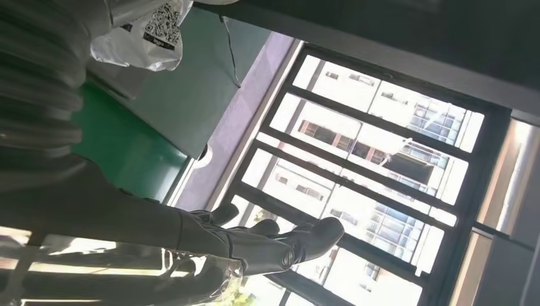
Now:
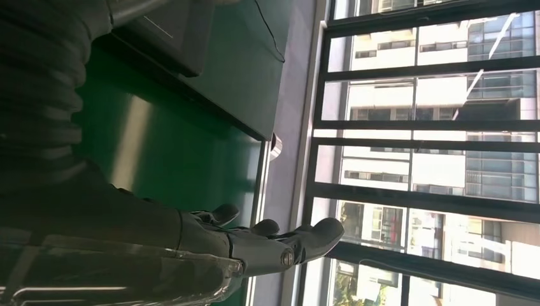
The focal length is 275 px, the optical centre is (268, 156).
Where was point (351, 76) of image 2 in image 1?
[311, 97]
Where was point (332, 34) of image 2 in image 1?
[309, 51]
